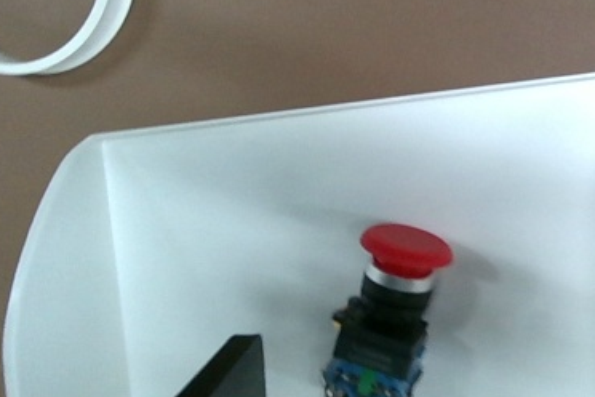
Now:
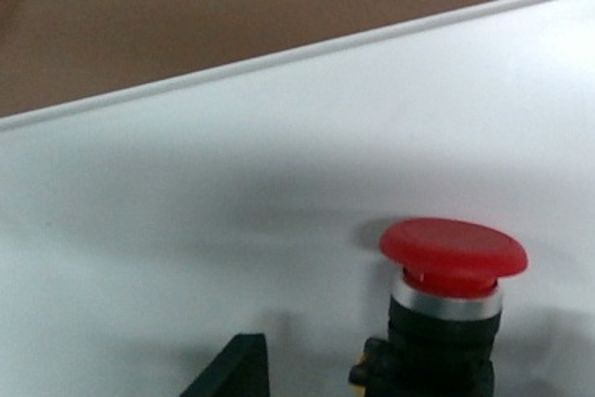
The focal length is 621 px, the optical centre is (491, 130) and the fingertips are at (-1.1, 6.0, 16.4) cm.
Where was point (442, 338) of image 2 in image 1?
[392, 301]
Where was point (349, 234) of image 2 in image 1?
[347, 227]
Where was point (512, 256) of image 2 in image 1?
[443, 255]
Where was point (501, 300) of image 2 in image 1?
[433, 280]
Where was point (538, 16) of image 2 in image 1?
[491, 101]
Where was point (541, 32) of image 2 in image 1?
[491, 112]
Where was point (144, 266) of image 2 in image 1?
[221, 230]
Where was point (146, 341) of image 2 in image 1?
[217, 275]
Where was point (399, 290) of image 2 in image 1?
[369, 269]
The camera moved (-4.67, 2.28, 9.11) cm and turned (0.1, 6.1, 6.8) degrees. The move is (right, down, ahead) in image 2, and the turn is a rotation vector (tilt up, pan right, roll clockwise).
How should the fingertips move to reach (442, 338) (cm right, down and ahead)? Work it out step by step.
In image 1: (392, 301)
Lens distortion: small
With the camera's turn undone = (392, 301) rotated by (-0.1, -6.1, -6.8) degrees = (345, 321)
Parallax in x = 345 - 442 = -97 px
Pixels from centre = 345 - 491 = -146 px
Depth = (focal length * move right - pixels from centre * move ahead) / parallax = (621 * (-4.67) - (-146) * 9.11) / (-97) = (-2900.07 - (-1330.06)) / (-97) = -1570.01 / (-97) = 16.2 cm
Right of the camera = (x - centre x) * depth / focal length = (442 - 491) * 16.2 / 621 = -1.3 cm
Down from the camera = (y - centre y) * depth / focal length = (338 - 130) * 16.2 / 621 = 5.4 cm
From the fingertips = (right, down, depth) - fingertips = (-1.3, 5.4, 16.2) - (-1.1, 6.0, 16.4) = (-0.2, -0.6, -0.2) cm
If I closed now, would that point be between the fingertips? yes
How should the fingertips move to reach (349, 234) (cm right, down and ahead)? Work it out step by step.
In image 1: (347, 227)
Lens distortion: small
With the camera's turn undone = (347, 227) rotated by (-0.1, -6.1, -6.8) degrees = (289, 252)
Parallax in x = 289 - 349 = -60 px
Pixels from centre = 289 - 491 = -202 px
Depth = (focal length * move right - pixels from centre * move ahead) / parallax = (621 * (-4.67) - (-202) * 9.11) / (-60) = (-2900.07 - (-1840.22)) / (-60) = -1059.85 / (-60) = 17.7 cm
Right of the camera = (x - centre x) * depth / focal length = (349 - 491) * 17.7 / 621 = -4.0 cm
Down from the camera = (y - centre y) * depth / focal length = (234 - 130) * 17.7 / 621 = 3.0 cm
From the fingertips = (right, down, depth) - fingertips = (-4.0, 3.0, 17.7) - (-1.1, 6.0, 16.4) = (-2.9, -3.0, 1.3) cm
If I closed now, would that point be between the fingertips? no
